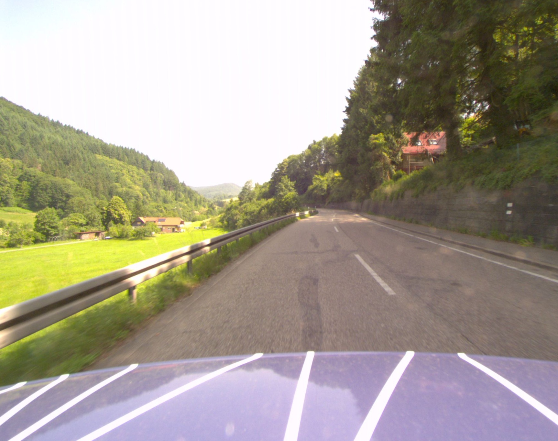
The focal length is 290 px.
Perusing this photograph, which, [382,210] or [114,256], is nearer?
[382,210]

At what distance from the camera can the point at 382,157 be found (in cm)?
3947

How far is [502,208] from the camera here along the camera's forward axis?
986cm

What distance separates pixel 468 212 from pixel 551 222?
15.5 feet

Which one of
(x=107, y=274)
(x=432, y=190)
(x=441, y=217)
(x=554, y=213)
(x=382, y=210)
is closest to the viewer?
(x=554, y=213)

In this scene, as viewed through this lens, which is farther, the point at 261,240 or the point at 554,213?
the point at 261,240

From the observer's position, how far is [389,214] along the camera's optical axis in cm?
2767

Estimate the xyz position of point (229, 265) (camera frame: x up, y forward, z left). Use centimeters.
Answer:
(-122, 848, 128)

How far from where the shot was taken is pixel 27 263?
2707 inches

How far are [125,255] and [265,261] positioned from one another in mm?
74957

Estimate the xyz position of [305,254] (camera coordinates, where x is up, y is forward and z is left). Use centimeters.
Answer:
(-113, 1001, -96)

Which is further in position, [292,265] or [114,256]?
[114,256]

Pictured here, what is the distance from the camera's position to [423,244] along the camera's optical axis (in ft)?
38.4

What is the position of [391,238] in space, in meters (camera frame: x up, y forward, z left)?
(-0.90, 13.74, -5.52)

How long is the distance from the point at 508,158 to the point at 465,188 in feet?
7.50

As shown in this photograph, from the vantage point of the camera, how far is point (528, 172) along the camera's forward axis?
8.88 meters

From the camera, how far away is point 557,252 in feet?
23.7

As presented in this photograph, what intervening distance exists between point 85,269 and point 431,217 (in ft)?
190

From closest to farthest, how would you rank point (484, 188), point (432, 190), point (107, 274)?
point (484, 188)
point (432, 190)
point (107, 274)

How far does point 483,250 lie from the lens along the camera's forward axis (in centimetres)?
915

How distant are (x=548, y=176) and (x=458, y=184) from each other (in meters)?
5.81

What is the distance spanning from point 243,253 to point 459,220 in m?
10.1

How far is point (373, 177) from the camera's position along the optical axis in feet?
152
